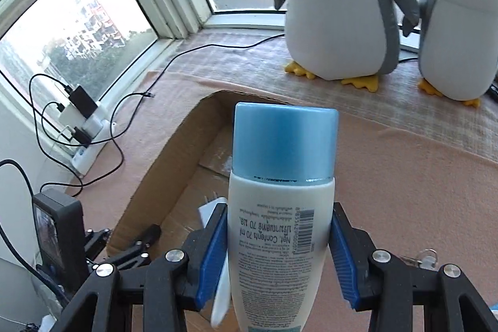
### Does the width of the blue cap at (286,144) fall short of 0.015 meters? Reply YES or NO.
NO

### Suppose the box at (188,173) doesn't move. Would the blue cap at (286,144) have to travel farther from the camera or closer to the camera to reach it?
farther

### Pick the box at (188,173) as your reference: is the blue cap at (286,144) to the left or to the right in the frame?
right

